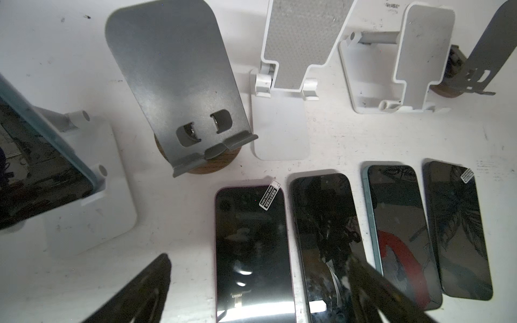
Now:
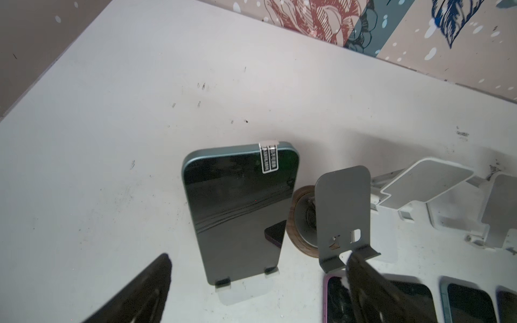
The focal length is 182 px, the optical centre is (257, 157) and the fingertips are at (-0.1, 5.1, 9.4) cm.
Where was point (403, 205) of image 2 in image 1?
[303, 79]
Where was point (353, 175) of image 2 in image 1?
[175, 8]
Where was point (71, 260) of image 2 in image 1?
out of view
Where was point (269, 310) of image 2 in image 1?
[139, 249]
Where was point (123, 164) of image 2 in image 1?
out of view
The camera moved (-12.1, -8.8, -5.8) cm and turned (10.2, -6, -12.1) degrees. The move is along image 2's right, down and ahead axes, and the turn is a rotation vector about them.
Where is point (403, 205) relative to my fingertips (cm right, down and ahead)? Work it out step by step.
Match in image 1: (303, 79)
Lens distortion: small, but non-square pixels can throw off triangulation
Depth: about 24.5 cm
Right of the camera: about 19.7 cm
Down from the camera: about 6.1 cm
From the fingertips = (right, down, depth) - fingertips = (19.7, 6.1, 24.5) - (-0.1, 5.1, 9.4) = (19.8, 1.0, 15.1) cm
Between the fingers? no
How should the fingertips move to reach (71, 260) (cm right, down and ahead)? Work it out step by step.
Match in image 1: out of view, so can't triangulate
Depth: about 20.5 cm
Right of the camera: about -21.0 cm
Down from the camera: about 11.0 cm
From the fingertips = (right, down, depth) - fingertips = (-21.0, 11.0, 20.5) - (-0.1, 5.1, 9.4) = (-20.9, 5.9, 11.1) cm
Between the fingers? no
